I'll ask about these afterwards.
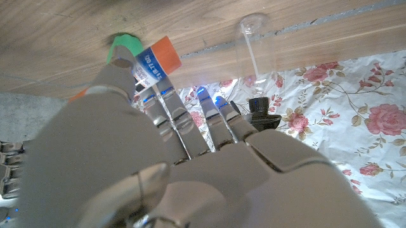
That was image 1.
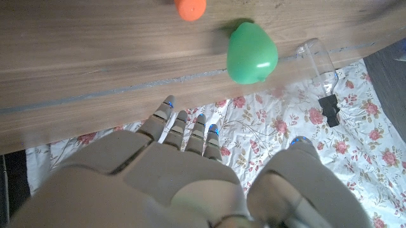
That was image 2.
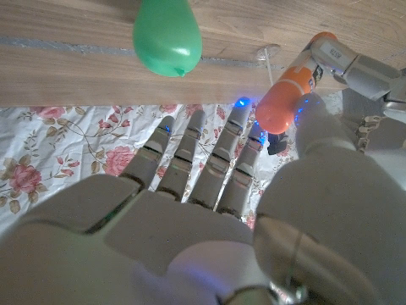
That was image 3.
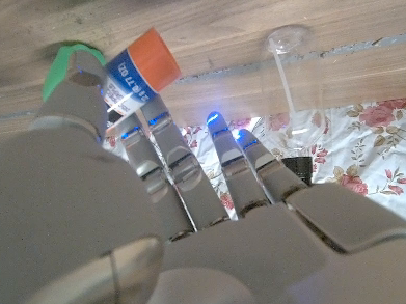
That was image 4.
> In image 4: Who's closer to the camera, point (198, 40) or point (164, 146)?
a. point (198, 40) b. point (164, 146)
b
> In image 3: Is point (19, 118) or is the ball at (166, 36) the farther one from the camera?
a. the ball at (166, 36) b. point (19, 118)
b
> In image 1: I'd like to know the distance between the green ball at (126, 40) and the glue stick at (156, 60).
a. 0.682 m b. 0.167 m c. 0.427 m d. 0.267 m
b
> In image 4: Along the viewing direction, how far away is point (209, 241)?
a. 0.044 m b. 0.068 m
b
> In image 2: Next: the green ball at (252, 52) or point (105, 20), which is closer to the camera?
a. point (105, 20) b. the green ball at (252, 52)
a
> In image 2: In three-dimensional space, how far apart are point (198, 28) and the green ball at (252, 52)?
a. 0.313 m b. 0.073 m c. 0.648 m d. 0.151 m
b
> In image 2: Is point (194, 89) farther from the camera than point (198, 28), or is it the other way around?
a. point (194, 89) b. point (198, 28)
a
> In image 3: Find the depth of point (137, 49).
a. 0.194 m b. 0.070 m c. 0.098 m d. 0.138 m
a
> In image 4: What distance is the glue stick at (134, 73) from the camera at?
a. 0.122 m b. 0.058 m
a
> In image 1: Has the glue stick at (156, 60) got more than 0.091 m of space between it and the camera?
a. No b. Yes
b
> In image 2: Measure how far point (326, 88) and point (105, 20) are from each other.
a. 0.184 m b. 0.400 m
b
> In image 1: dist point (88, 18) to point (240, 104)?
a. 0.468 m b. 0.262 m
a
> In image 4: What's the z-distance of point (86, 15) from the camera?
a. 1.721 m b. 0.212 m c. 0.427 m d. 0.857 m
b
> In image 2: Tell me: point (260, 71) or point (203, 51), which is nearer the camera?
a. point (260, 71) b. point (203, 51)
a
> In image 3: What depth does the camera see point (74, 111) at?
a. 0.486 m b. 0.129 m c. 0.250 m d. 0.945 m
a
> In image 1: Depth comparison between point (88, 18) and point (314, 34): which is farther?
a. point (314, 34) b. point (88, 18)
a
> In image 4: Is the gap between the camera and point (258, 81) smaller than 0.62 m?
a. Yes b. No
a
